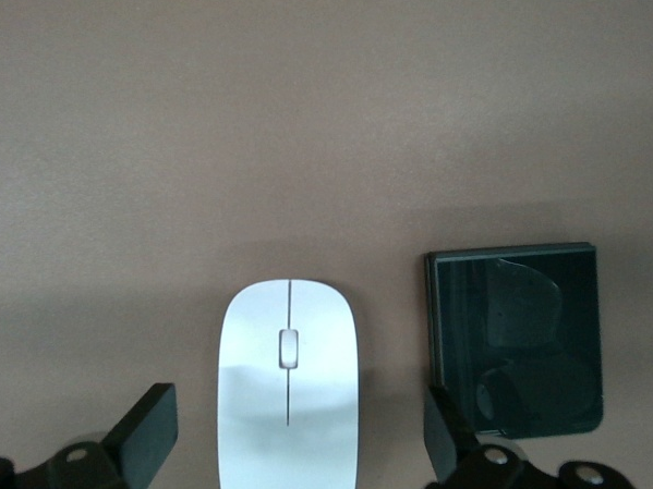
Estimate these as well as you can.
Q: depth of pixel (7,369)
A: 18 cm
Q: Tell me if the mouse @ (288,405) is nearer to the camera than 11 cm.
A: No
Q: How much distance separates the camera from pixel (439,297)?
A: 18 cm
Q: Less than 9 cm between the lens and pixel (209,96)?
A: No
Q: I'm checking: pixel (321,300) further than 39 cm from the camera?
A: No
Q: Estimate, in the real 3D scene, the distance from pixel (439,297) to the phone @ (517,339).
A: 4 cm
